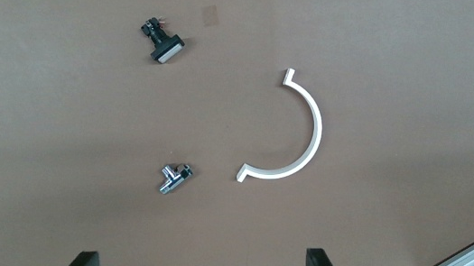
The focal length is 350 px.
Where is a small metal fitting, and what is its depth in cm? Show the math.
Pixel: (176, 176)
Endpoints: (165, 166), (178, 184)
Size in the image = √((178 - 165)² + (184 - 166)²) = 22 px
True size ≈ 3.6 cm
Distance = focal length × true size / size in the image = 350 × 3.6 / 22 = 57.3 cm
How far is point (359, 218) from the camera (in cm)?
58.0
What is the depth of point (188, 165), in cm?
56.6
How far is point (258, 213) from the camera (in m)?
0.578
